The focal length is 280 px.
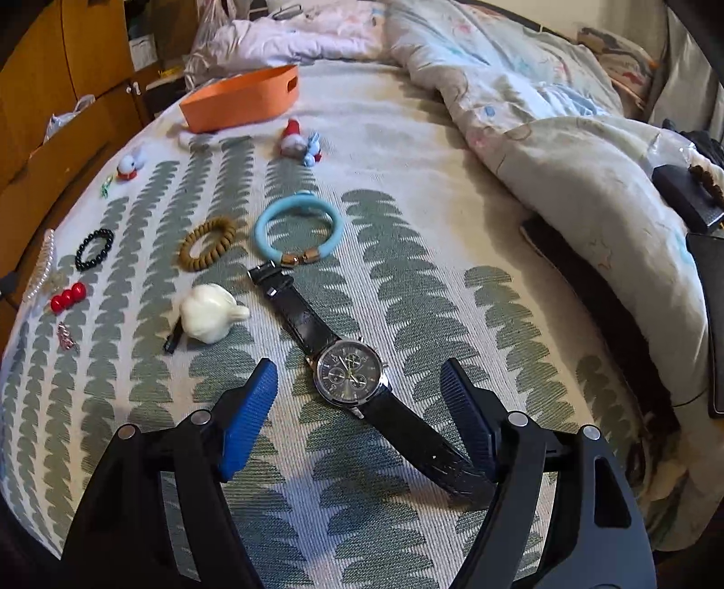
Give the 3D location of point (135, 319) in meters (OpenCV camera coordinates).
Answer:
(-0.176, 0.022, 0.171)

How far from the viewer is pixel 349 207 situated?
221mm

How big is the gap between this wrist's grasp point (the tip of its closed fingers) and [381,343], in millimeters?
35

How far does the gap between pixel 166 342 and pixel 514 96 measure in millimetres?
494

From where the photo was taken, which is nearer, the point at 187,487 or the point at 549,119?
the point at 187,487

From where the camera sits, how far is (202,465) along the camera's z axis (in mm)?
53

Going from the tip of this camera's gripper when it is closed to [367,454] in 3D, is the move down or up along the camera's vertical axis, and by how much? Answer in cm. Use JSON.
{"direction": "down", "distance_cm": 4.8}

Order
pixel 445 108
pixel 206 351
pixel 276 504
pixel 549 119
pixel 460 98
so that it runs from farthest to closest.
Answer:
pixel 445 108 > pixel 460 98 > pixel 549 119 > pixel 206 351 > pixel 276 504

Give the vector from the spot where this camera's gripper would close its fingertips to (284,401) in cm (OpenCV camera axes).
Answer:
(-4.1, 2.4, 1.2)

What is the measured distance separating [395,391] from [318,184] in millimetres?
182

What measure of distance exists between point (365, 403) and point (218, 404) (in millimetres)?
82

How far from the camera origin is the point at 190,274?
0.609 feet

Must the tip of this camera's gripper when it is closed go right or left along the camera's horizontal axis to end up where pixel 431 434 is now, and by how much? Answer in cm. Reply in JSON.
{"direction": "right", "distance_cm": 3.2}

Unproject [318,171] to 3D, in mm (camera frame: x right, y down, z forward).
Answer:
(-39, -118, 259)

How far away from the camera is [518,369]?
15.4 centimetres

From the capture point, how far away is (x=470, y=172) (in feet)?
0.913

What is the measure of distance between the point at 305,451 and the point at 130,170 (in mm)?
418

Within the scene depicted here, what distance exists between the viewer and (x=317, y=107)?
369 millimetres

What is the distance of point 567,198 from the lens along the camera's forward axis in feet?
0.610

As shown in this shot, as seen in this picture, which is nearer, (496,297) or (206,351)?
(206,351)

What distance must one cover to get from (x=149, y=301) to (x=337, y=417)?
6.72 inches

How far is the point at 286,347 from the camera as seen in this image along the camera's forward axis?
0.156 meters

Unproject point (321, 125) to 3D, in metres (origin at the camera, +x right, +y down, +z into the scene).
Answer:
(-0.048, -0.223, 0.328)

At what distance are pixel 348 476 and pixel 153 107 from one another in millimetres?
1839

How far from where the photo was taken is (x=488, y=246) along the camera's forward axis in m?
0.225

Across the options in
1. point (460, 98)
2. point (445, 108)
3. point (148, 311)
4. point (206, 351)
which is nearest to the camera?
point (206, 351)

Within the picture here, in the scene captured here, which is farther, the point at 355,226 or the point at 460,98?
the point at 460,98
